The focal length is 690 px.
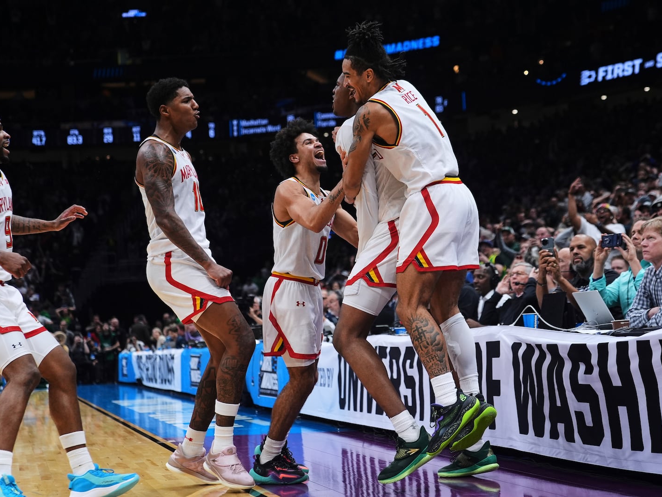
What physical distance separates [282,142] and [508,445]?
97.9 inches

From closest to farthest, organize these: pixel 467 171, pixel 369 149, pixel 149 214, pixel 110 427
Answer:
1. pixel 369 149
2. pixel 149 214
3. pixel 110 427
4. pixel 467 171

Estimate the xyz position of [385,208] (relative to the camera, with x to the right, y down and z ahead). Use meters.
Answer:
(0.29, -0.22, 3.74)

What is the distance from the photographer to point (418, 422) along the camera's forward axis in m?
5.45

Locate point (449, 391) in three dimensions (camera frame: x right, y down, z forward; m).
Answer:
(0.56, 0.67, 3.28)

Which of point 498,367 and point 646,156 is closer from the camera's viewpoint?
point 498,367

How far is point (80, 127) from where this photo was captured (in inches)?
1144

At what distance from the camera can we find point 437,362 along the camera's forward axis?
11.0 feet

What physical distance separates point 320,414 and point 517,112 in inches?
776

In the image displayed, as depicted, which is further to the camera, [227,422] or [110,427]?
[110,427]

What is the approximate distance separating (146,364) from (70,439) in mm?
11974

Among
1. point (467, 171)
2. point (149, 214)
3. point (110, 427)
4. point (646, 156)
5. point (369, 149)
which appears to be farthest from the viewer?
point (467, 171)

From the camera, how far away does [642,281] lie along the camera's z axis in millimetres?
4985

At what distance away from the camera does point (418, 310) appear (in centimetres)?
339

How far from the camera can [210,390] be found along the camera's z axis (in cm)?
428

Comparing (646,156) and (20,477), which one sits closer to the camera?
(20,477)

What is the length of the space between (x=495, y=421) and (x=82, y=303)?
21.6 metres

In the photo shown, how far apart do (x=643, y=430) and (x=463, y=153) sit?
20834 mm

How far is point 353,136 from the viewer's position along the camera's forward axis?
3.56m

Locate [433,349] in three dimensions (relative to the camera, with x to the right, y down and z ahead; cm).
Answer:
(50, 49, 334)

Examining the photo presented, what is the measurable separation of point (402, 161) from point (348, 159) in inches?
10.8

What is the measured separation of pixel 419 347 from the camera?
337 cm

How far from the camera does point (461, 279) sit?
12.1 feet
